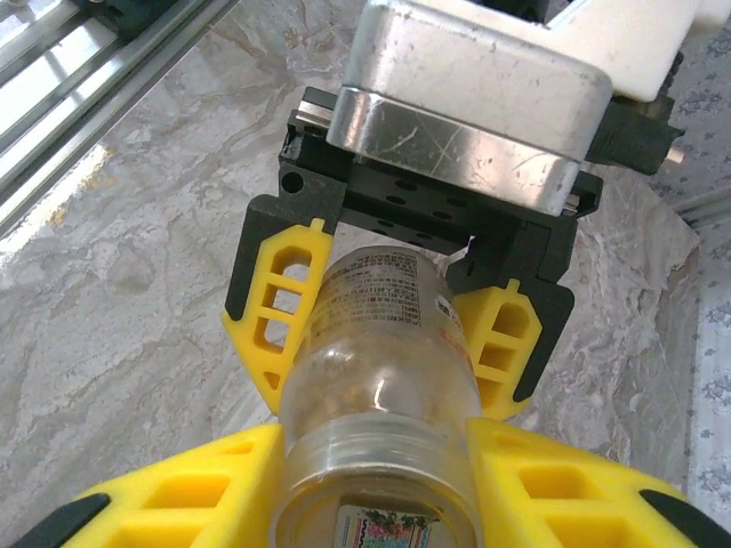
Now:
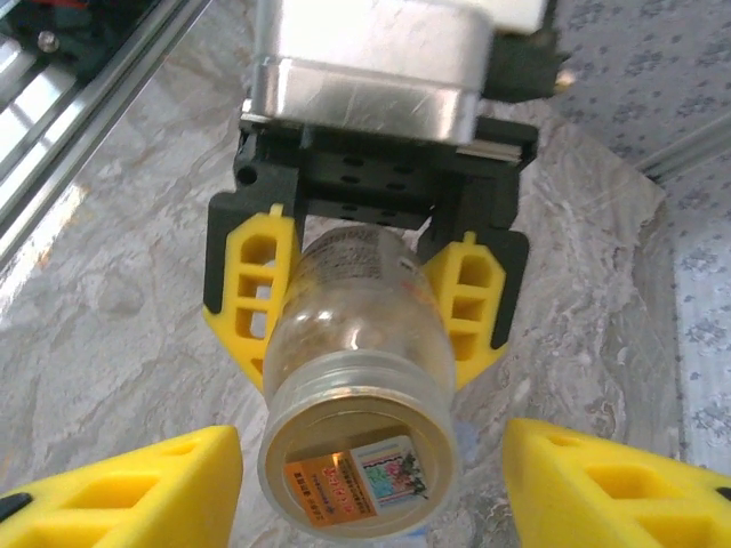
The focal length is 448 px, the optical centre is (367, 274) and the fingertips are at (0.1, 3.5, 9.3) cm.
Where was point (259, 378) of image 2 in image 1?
[272, 395]
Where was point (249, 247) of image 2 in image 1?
[281, 256]
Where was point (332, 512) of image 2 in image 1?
out of view
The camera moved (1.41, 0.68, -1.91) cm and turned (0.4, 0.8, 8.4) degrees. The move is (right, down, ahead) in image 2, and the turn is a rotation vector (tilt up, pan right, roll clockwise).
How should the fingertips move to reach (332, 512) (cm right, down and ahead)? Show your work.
Same point in image 1: out of view, so can't triangulate
Depth: about 9.2 cm
Right of the camera = (x - centre x) * depth / focal length = (332 - 367) * 9.2 / 448 = -0.7 cm
Down from the camera = (y - centre y) * depth / focal length = (512 - 274) * 9.2 / 448 = 4.9 cm
Offset = (right, down, depth) - fingertips = (-0.7, 4.9, 9.2) - (0.1, 3.5, 9.3) = (-0.8, 1.4, -0.1) cm
Between the fingers? maybe
